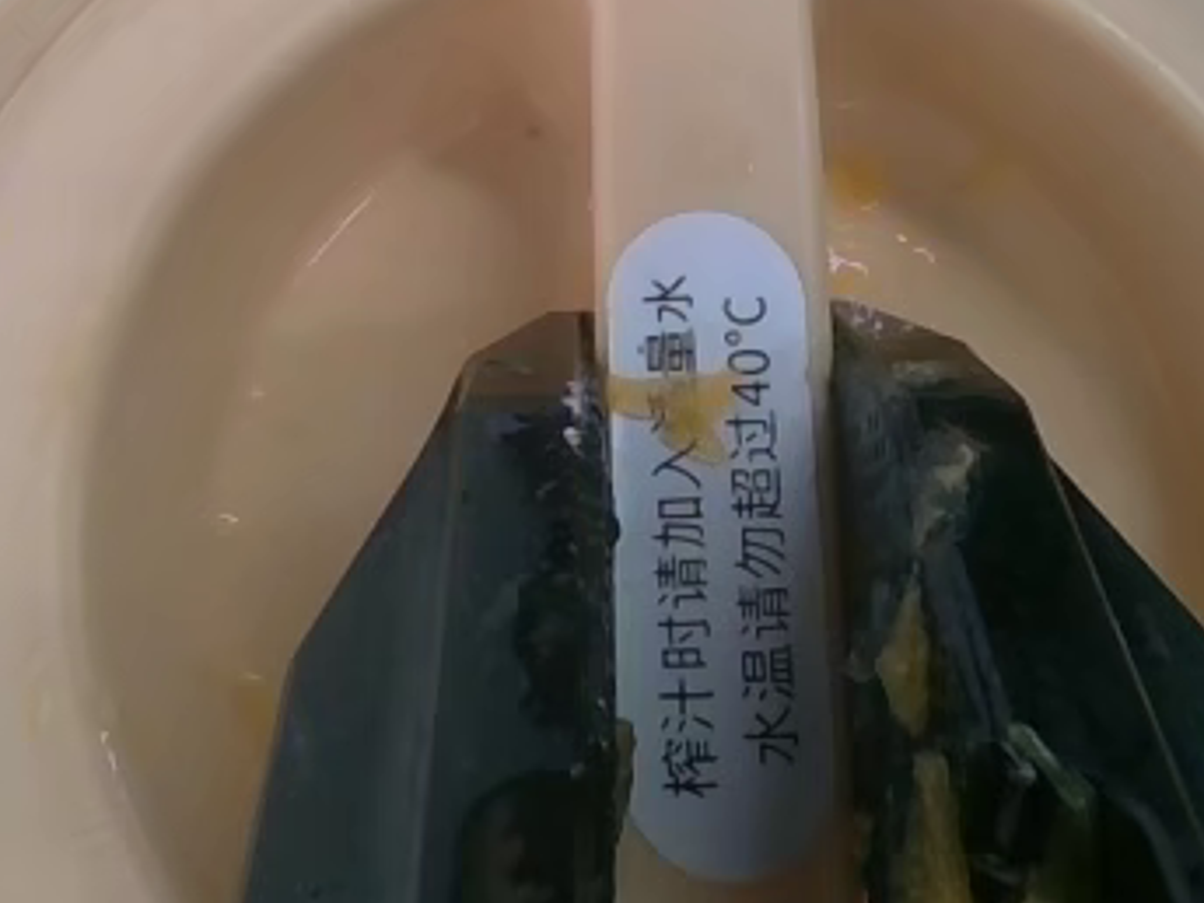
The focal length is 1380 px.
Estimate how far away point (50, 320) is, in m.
0.10
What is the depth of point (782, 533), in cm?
8.3
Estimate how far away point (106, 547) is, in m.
0.10
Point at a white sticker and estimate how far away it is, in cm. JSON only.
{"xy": [719, 561], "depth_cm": 8.2}
